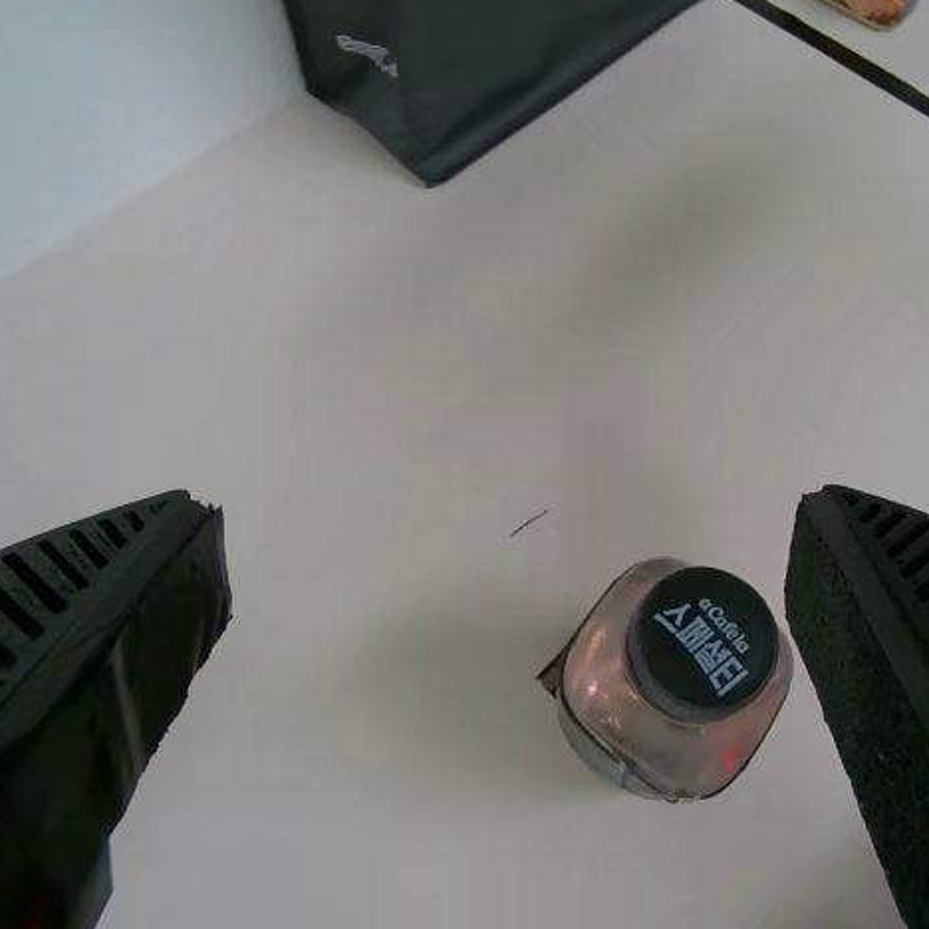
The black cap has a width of four centimetres.
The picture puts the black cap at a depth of twenty centimetres.
